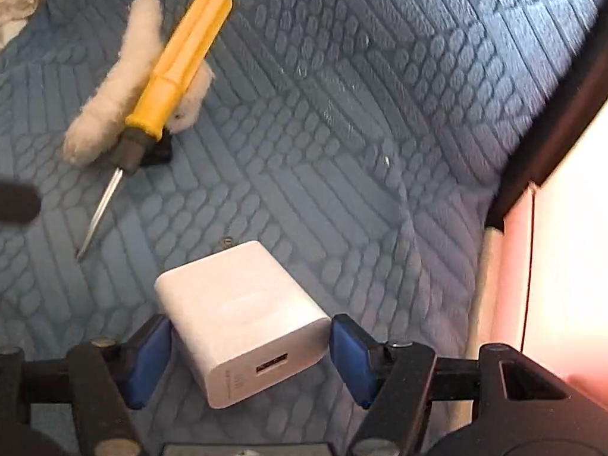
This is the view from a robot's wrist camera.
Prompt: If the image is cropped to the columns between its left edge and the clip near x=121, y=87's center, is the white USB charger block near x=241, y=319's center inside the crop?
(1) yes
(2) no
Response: (2) no

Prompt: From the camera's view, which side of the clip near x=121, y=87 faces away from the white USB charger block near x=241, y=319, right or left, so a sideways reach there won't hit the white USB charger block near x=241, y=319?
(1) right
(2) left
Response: (2) left

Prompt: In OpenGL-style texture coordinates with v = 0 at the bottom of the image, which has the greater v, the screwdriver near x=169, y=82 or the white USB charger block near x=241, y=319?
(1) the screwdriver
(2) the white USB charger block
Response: (1) the screwdriver

